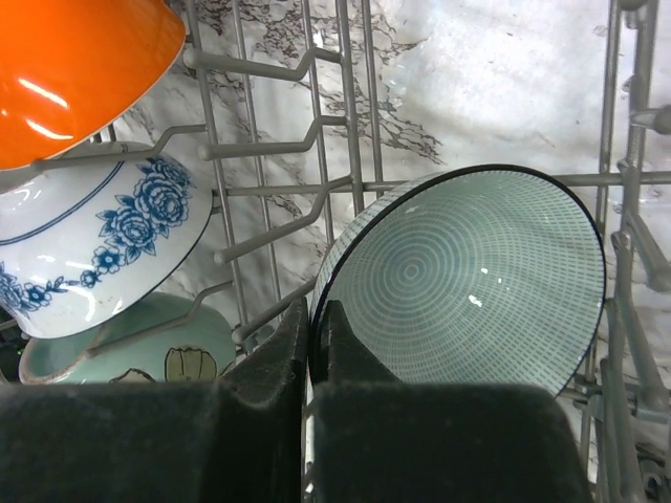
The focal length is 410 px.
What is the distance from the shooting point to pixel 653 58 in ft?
0.515

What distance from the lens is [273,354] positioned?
9.2 cm

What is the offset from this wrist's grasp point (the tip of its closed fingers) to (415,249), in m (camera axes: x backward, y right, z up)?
(-0.017, 0.037, 0.021)

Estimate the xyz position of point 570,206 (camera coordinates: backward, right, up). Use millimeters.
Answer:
(-140, 80, 16)

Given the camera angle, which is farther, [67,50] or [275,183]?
[275,183]

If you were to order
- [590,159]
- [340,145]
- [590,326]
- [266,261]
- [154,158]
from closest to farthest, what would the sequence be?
1. [590,326]
2. [590,159]
3. [154,158]
4. [340,145]
5. [266,261]

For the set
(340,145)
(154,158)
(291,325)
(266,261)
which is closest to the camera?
(291,325)

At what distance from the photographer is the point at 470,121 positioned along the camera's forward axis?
0.195 metres

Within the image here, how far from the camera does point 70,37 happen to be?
0.155 m

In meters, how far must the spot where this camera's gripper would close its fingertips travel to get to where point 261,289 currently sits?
0.148

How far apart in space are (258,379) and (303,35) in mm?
202

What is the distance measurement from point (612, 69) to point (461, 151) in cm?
6.7

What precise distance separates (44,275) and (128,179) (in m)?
0.053

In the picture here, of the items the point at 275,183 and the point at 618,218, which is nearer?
the point at 618,218

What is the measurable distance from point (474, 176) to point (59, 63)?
0.160 m

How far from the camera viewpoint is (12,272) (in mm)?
174

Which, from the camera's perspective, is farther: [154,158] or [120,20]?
[154,158]

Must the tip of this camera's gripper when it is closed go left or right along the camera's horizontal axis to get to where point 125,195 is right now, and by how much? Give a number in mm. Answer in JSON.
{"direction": "left", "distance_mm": 89}

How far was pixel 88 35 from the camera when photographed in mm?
158

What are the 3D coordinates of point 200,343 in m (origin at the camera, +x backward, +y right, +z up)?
(-0.219, -0.074, -0.047)

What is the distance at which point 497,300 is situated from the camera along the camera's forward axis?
17.2cm

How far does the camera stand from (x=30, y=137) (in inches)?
6.40

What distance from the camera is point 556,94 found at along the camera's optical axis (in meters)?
0.175

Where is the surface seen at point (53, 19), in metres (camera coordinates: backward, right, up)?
(-0.152, -0.107, 0.088)

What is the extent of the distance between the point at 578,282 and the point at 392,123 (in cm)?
11.6

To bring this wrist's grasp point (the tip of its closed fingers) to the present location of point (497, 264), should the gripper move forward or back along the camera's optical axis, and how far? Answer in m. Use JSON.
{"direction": "forward", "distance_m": 0.019}

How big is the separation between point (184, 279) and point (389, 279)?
0.211 m
